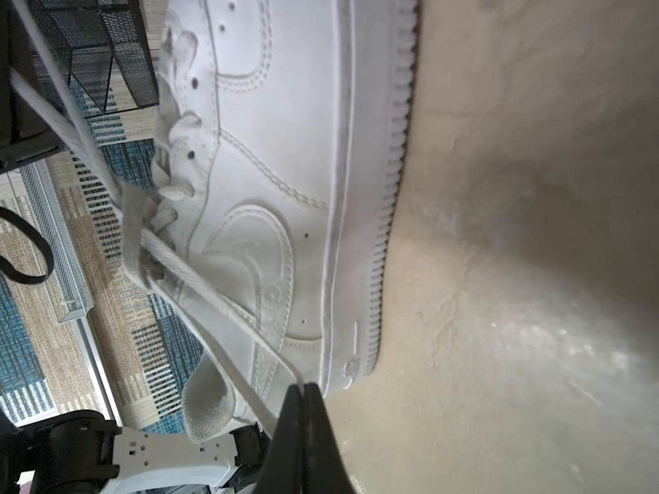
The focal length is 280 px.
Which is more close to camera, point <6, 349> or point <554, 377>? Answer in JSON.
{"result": "point <554, 377>"}

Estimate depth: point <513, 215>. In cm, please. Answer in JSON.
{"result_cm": 8.3}

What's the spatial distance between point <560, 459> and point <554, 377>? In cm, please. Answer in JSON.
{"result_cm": 2.6}

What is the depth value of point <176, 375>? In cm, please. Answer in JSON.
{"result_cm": 72.6}

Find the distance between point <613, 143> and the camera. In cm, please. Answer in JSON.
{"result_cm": 6.2}

